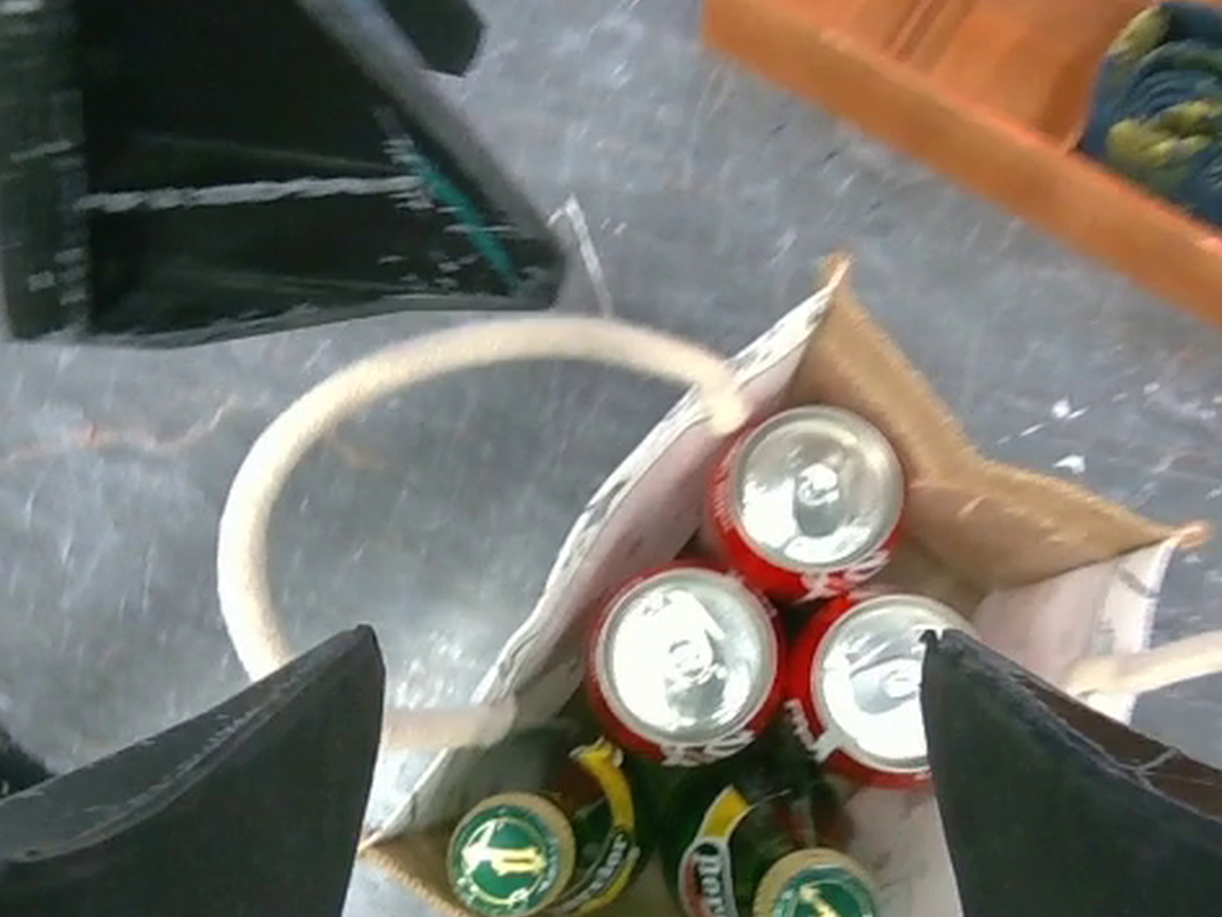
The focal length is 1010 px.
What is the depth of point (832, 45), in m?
0.430
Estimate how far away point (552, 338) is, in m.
0.252
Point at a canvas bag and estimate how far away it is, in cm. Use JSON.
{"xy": [1057, 571], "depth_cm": 33.2}
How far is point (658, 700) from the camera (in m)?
0.310
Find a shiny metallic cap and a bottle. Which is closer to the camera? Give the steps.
Shiny metallic cap: at (814, 470), depth ≈ 32.0 cm
Bottle: at (550, 845), depth ≈ 23.4 cm
Compare the depths: 23.4 < 32.0
Answer: bottle
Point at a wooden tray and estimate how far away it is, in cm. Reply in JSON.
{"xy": [954, 40], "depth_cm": 47.6}
